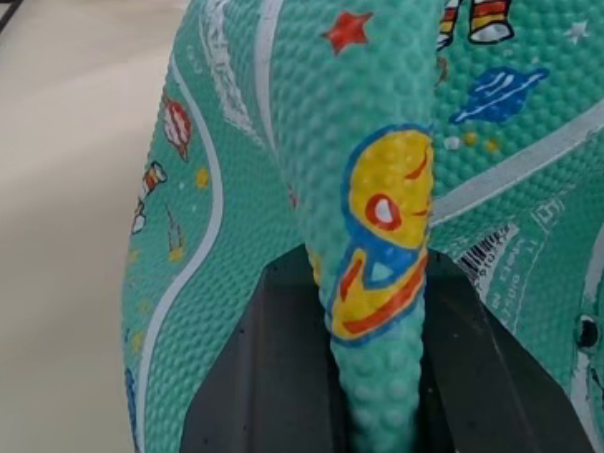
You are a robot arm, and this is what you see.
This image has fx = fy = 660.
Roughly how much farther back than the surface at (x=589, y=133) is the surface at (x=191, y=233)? 0.023 meters.
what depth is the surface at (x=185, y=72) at 0.122 meters.
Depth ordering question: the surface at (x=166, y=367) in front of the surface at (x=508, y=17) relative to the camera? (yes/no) No.
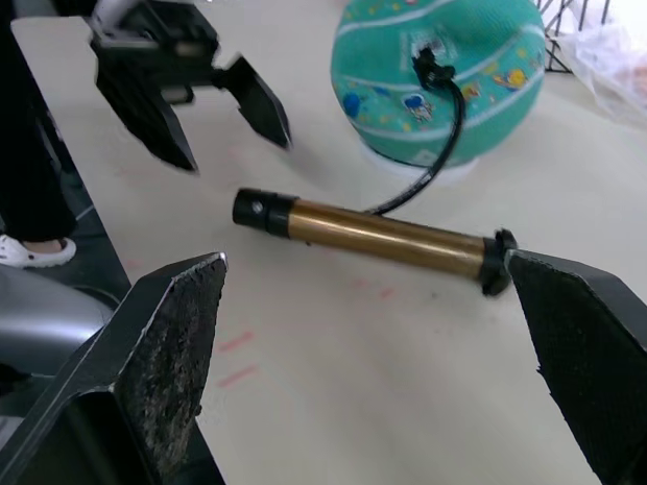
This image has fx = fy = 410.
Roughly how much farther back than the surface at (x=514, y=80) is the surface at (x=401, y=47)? 0.049 meters.
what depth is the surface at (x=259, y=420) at 0.198 meters.
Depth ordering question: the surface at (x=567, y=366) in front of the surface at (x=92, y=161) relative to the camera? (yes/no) Yes.
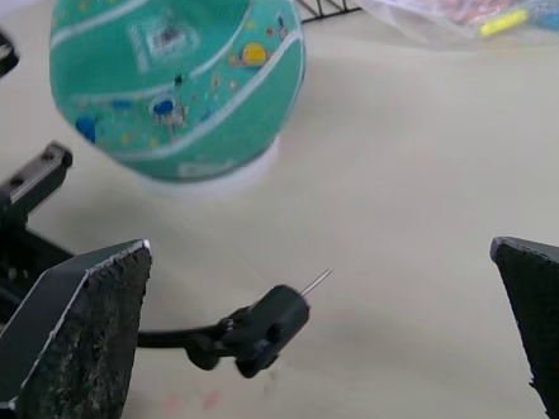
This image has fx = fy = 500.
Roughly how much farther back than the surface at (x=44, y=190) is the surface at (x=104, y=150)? 0.078 meters.
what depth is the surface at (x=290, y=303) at 0.171 meters.
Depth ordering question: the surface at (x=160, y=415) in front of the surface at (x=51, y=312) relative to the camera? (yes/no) No.
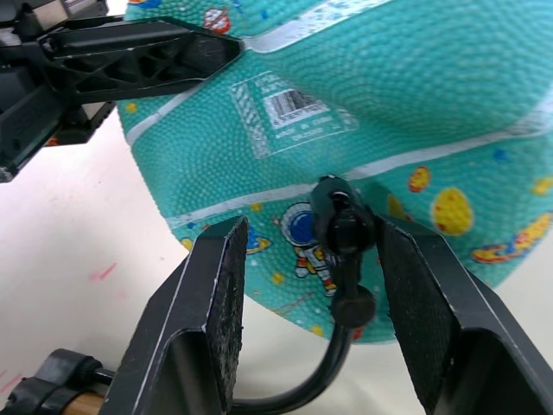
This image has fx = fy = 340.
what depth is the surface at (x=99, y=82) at 0.134 meters.
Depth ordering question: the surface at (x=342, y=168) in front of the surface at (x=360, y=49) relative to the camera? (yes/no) No.
